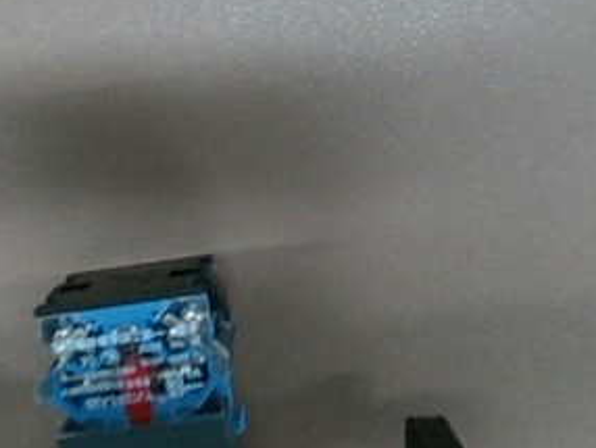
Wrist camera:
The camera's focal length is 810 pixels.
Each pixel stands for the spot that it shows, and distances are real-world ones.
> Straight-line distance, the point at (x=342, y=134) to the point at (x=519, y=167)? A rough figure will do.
approximately 4 centimeters
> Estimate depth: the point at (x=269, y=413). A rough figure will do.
approximately 18 centimeters
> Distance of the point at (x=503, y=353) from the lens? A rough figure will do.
approximately 18 centimeters
